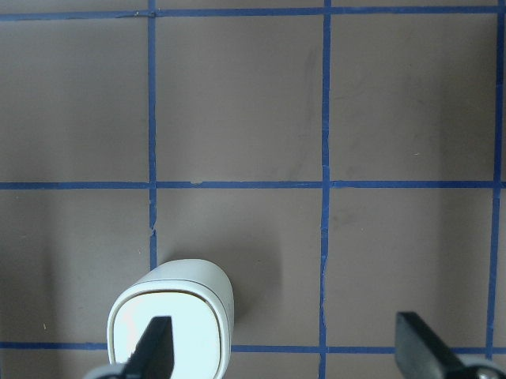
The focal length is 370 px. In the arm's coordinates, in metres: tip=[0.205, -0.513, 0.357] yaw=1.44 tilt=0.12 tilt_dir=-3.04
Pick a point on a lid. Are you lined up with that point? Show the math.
Lid: at (195, 328)
Spot straight below the gripper: (271, 231)
Error right in the picture: about -0.084 m
Error up in the picture: about -0.087 m
Picture right, in the arm's axes = (cos(yaw), sin(yaw)) = (cos(1.44), sin(1.44)) = (0.130, 0.991)
Picture up, in the arm's axes = (-sin(yaw), cos(yaw)) = (-0.991, 0.130)
Move = error right * picture right + error up * picture up = -0.084 * (0.130, 0.991) + (-0.087) * (-0.991, 0.130) = (0.075, -0.095) m
Target = tip + move = (0.205, -0.513) + (0.075, -0.095) = (0.280, -0.608) m
Distance to move = sqrt(0.075^2 + (-0.095)^2) = 0.121 m
Lined up (within 0.02 m)? 0.121 >= 0.02, so no
